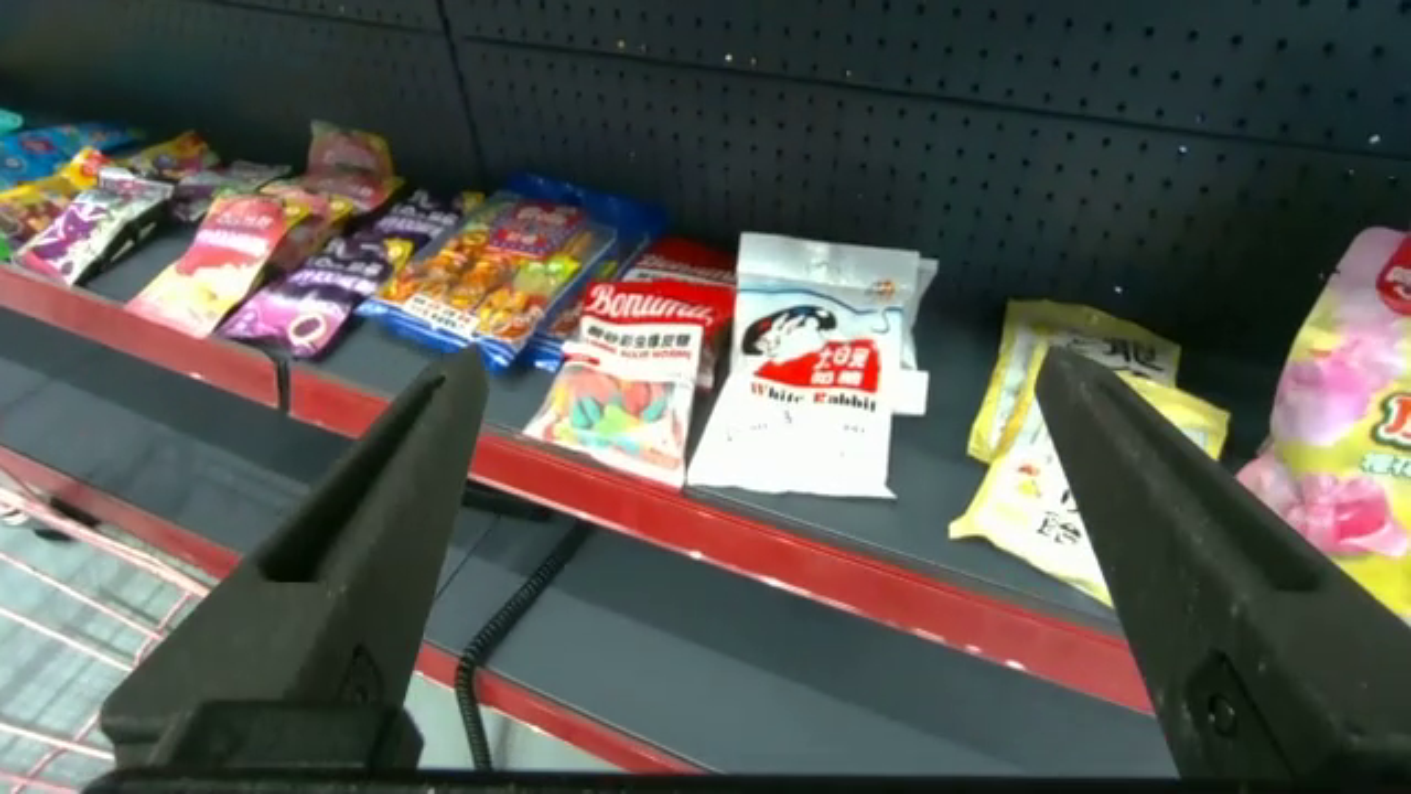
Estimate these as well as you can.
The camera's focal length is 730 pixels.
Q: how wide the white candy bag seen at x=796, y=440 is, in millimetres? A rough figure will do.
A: 120
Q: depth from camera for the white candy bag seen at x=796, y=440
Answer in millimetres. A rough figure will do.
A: 501
